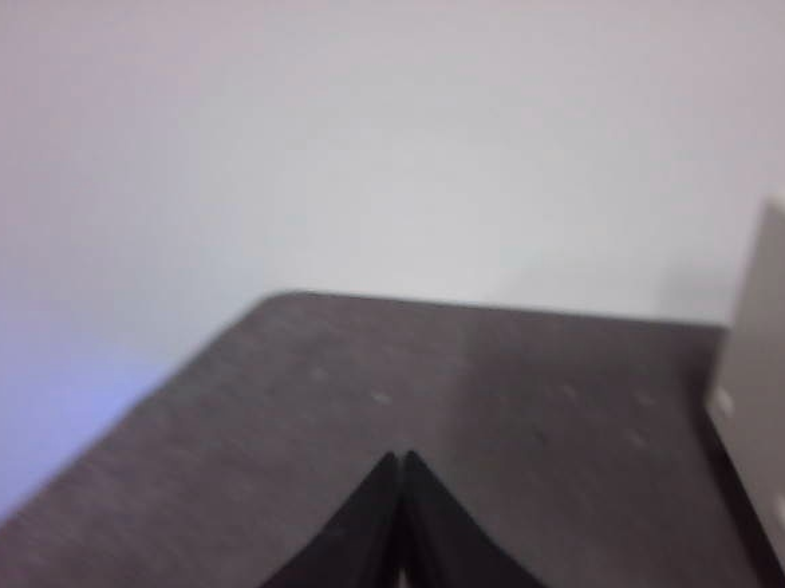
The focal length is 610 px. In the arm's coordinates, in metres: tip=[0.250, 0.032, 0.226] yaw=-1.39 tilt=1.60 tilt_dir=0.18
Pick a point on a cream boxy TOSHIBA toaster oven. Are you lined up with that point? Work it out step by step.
Cream boxy TOSHIBA toaster oven: pixel (774, 402)
Going straight down, the gripper lands: below the picture
Gap right in the picture: about 0.222 m
Gap up in the picture: about 0.223 m
Picture right, in the arm's axes = (cos(yaw), sin(yaw)) = (cos(-1.39), sin(-1.39)) = (0.180, -0.984)
Picture up, in the arm's axes = (-sin(yaw), cos(yaw)) = (0.984, 0.180)
Move = gap right * picture right + gap up * picture up = 0.222 * (0.180, -0.984) + 0.223 * (0.984, 0.180) = (0.259, -0.178) m
Target = tip + move = (0.250, 0.032) + (0.259, -0.178) = (0.509, -0.146) m
Length of the move = sqrt(0.259^2 + (-0.178)^2) = 0.314 m
Lined up (within 0.02 m)? 0.314 >= 0.02, so no
